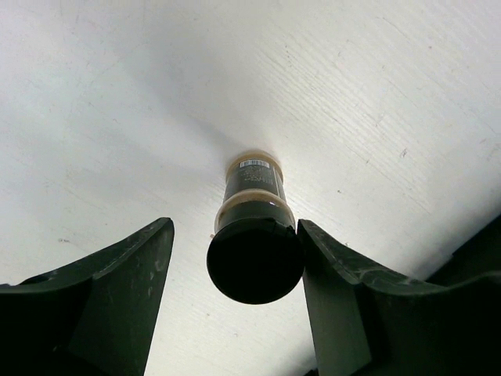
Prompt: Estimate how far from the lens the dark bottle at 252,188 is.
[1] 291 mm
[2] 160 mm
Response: [2]

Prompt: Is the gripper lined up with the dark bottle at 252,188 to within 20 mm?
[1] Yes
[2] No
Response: [1]

